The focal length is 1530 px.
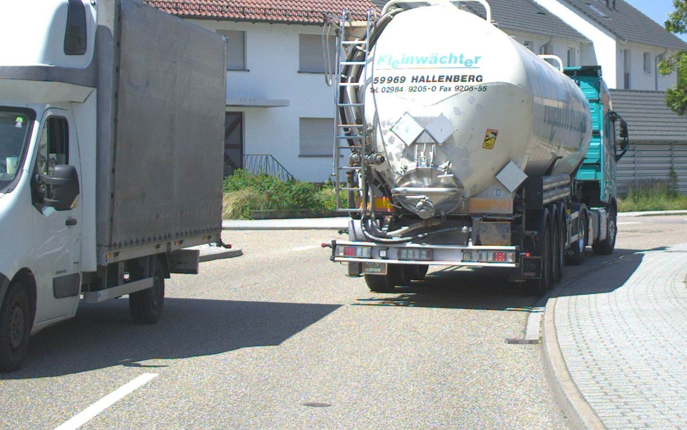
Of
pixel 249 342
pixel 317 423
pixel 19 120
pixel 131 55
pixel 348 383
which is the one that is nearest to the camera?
pixel 317 423

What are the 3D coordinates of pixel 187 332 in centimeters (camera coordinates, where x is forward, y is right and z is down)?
(1540, -157, 117)

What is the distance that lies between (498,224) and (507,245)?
0.60 meters

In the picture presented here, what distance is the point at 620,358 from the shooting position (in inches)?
506

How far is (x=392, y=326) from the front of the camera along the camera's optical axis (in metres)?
16.6

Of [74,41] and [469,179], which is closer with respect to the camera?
[74,41]

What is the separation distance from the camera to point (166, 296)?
16195mm

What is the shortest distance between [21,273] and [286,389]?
222cm

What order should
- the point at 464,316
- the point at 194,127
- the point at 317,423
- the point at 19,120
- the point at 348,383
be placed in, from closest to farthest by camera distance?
the point at 317,423 → the point at 348,383 → the point at 19,120 → the point at 194,127 → the point at 464,316

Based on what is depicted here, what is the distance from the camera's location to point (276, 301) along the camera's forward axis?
63.7 feet

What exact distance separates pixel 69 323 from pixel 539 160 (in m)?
8.37

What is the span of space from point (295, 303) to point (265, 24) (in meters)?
31.5

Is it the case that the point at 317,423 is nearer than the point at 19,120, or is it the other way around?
the point at 317,423

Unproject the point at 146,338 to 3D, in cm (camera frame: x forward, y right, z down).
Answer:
(1478, -190, 118)

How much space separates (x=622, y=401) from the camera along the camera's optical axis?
33.9ft

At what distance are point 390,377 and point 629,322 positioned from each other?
448 cm

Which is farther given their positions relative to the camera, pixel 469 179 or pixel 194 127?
pixel 469 179

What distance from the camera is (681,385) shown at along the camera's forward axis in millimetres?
11032

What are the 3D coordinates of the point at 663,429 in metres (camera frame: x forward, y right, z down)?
(9.10, 1.90, 1.26)

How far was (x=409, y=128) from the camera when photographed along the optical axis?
18.5 m

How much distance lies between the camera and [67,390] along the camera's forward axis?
36.5 ft

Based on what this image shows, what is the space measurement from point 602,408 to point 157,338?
5815 millimetres

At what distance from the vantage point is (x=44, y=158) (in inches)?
531
